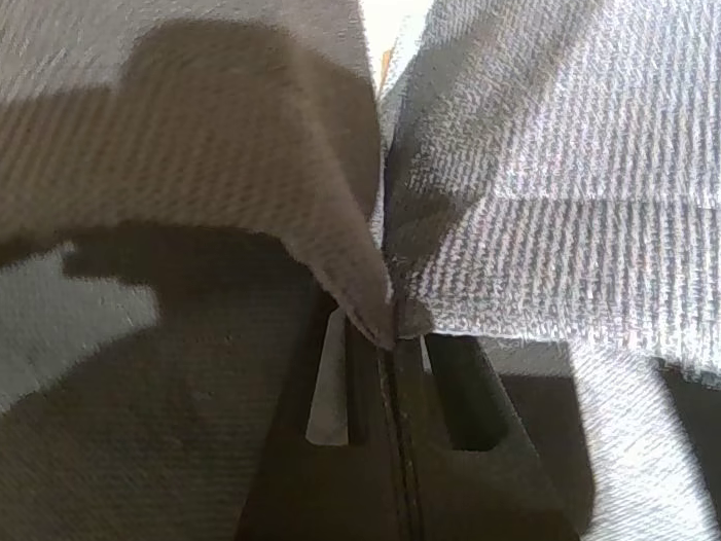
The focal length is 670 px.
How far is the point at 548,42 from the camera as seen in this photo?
0.436 ft

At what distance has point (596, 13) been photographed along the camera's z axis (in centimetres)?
13.2

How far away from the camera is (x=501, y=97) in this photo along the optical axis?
130 mm

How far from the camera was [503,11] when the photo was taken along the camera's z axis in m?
0.14
